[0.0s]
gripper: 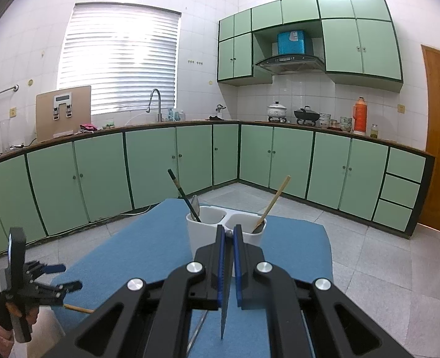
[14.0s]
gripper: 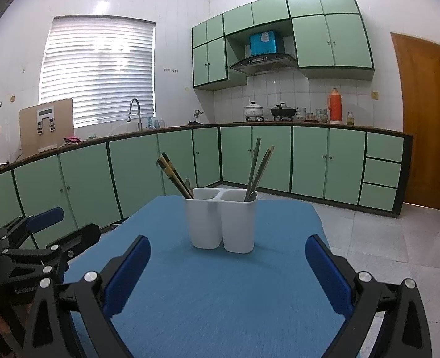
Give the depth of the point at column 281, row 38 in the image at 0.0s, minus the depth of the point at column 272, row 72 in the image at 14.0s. -1.4 feet.
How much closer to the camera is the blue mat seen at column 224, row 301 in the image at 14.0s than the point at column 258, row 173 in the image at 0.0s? 6.3 feet.
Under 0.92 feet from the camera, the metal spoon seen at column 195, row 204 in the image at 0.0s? No.
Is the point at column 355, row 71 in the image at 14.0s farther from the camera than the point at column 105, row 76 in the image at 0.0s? No.
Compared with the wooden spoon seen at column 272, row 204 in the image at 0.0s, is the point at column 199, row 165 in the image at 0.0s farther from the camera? Yes.
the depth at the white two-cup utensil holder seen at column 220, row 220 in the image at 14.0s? Around 1.2 feet.
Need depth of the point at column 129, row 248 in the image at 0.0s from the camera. Around 1.4 feet.
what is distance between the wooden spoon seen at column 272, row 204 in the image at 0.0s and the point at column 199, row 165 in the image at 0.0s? Around 5.4 feet.
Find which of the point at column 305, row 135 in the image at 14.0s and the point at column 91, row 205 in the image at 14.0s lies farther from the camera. The point at column 305, row 135 in the image at 14.0s.
